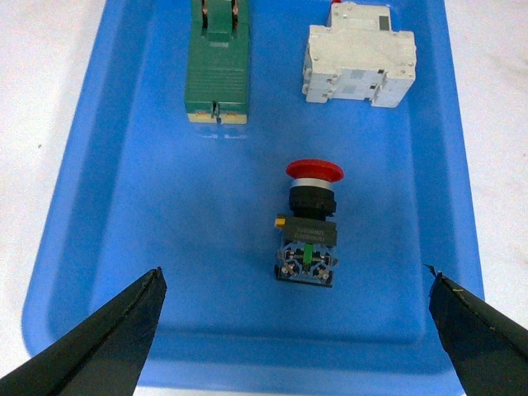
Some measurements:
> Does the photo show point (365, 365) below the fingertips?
yes
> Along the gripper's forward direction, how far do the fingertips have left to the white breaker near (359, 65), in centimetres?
16.6 centimetres
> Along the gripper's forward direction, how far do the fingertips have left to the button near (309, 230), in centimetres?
8.2 centimetres
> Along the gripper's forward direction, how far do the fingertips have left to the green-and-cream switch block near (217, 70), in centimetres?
16.8 centimetres
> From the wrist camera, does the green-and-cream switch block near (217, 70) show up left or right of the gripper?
left
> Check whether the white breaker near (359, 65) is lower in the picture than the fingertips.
no
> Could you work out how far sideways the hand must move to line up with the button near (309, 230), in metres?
right by 0.018 metres
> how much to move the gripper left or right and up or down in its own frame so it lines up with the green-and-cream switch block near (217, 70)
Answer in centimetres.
left by 4.1 centimetres; up by 3.5 centimetres
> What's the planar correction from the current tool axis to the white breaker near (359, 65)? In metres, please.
right by 0.057 metres; up by 0.038 metres
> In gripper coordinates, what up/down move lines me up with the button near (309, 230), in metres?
down by 0.041 metres
